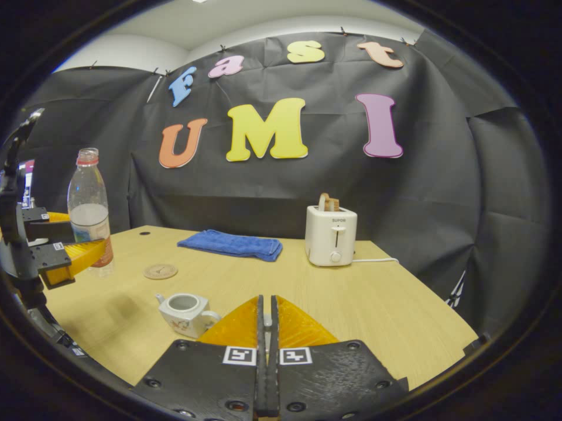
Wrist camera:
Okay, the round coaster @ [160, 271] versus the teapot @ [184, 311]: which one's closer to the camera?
the teapot
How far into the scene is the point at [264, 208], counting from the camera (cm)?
75.4 cm
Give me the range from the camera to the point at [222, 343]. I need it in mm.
68 mm
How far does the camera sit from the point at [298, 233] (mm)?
740 mm
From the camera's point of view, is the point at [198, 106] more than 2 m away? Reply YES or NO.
NO
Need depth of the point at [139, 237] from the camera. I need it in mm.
641 mm
